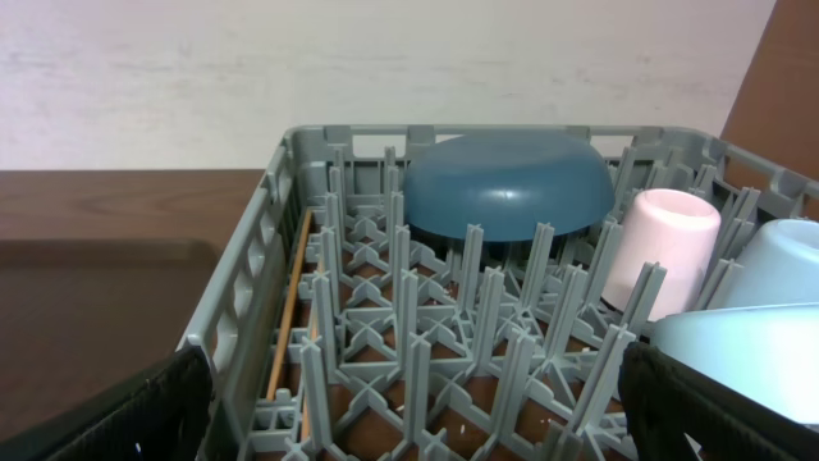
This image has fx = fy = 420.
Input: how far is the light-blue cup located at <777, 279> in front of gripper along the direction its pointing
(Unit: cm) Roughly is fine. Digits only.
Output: 16
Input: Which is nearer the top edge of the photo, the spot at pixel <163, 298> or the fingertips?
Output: the spot at pixel <163, 298>
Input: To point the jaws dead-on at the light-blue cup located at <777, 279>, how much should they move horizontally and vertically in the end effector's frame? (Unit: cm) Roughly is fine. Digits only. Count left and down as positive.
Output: -24, 7
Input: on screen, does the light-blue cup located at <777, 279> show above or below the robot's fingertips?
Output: above
